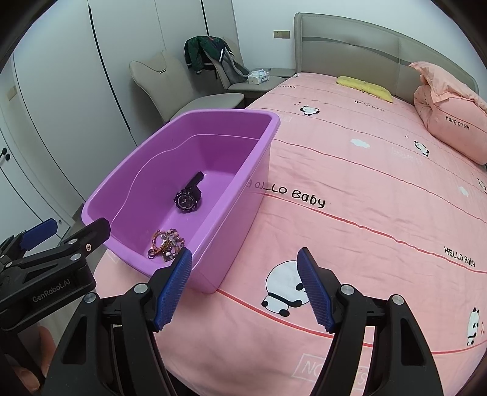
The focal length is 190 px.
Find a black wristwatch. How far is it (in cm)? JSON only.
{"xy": [188, 199], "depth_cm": 41.4}
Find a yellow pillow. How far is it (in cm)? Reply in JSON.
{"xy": [363, 83], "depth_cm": 99.7}
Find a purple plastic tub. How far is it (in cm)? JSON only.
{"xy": [231, 189], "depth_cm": 21.0}
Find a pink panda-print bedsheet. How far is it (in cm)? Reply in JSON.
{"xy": [365, 213], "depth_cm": 37.7}
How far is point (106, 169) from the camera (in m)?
0.91
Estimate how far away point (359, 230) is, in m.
0.35
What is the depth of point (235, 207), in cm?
25.0
